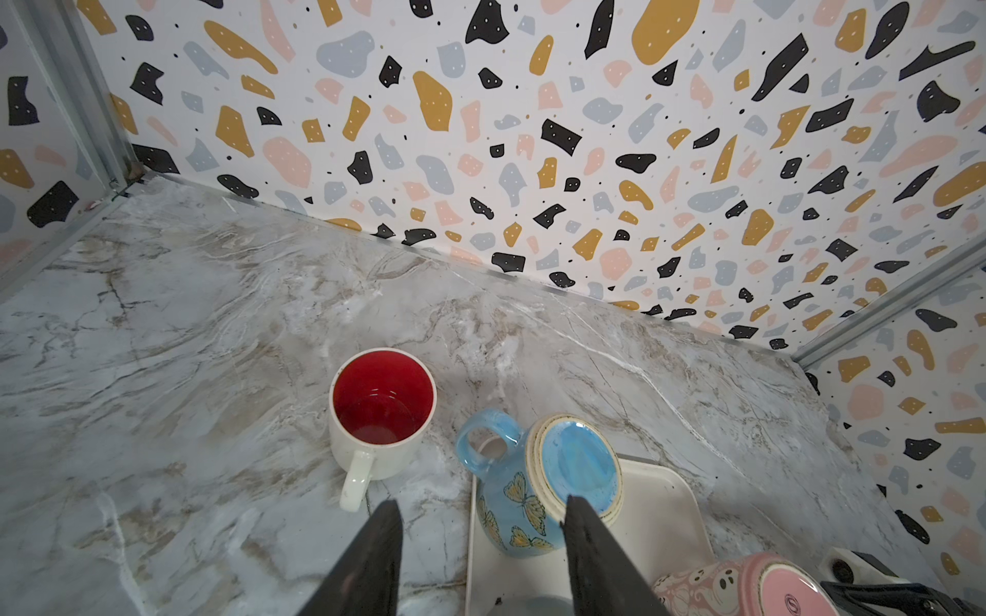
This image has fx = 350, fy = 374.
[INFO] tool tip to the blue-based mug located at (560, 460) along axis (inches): 4.8
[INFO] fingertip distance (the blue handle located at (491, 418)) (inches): 7.3
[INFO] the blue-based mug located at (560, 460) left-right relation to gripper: right
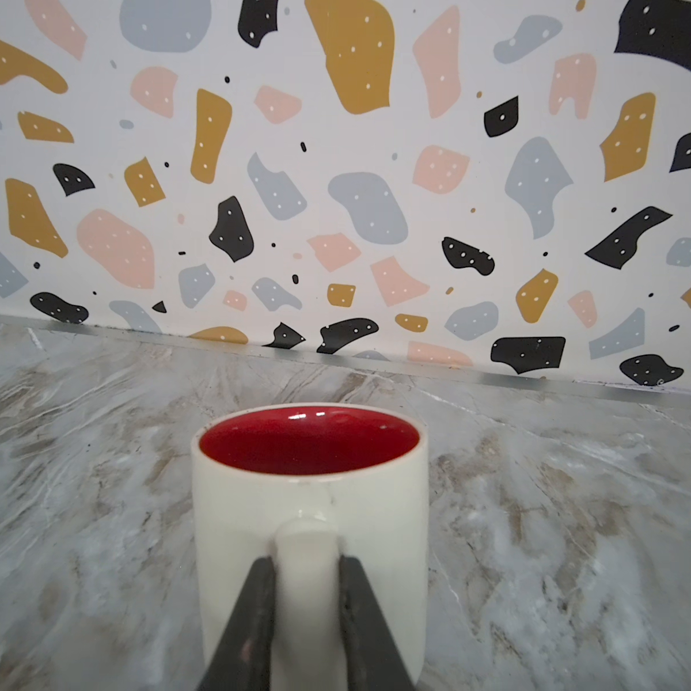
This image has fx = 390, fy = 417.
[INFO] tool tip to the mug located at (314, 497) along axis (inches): 0.3
